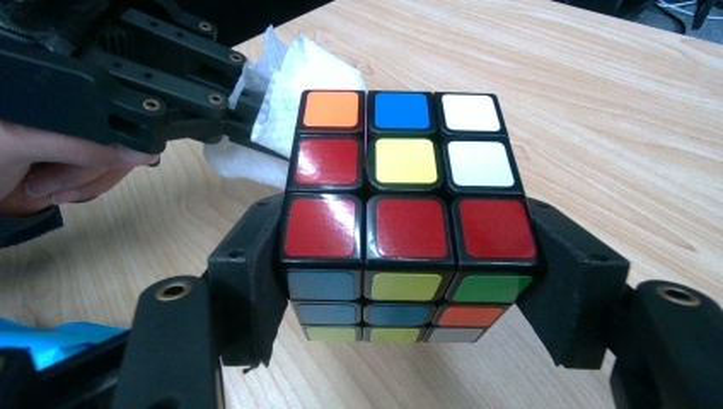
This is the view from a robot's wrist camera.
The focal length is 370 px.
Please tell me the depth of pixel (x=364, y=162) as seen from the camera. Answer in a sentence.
The camera's distance to pixel (x=364, y=162) comes out to 0.080 m.
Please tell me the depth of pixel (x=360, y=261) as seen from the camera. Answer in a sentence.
The camera's distance to pixel (x=360, y=261) comes out to 0.068 m.
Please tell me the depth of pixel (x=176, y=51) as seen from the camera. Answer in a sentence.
The camera's distance to pixel (x=176, y=51) comes out to 0.151 m.
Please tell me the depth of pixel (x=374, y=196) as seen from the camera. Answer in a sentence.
The camera's distance to pixel (x=374, y=196) comes out to 0.075 m.
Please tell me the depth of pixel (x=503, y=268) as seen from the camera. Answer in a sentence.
The camera's distance to pixel (x=503, y=268) comes out to 0.068 m.
